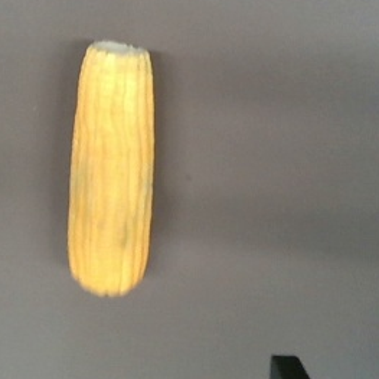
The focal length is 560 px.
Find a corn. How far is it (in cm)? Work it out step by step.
Position in the image: (111, 169)
Opposite edges: (69, 167), (153, 170)
Size in pixels = √((153 − 69)² + (170 − 167)²) = 84 px
Real size ≈ 4.9 cm
Depth = focal length × real size ÷ size in pixels = 560 × 4.9 ÷ 84 = 32.7 cm
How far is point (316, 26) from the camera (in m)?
0.324
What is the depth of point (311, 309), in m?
0.399
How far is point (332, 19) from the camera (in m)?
0.323
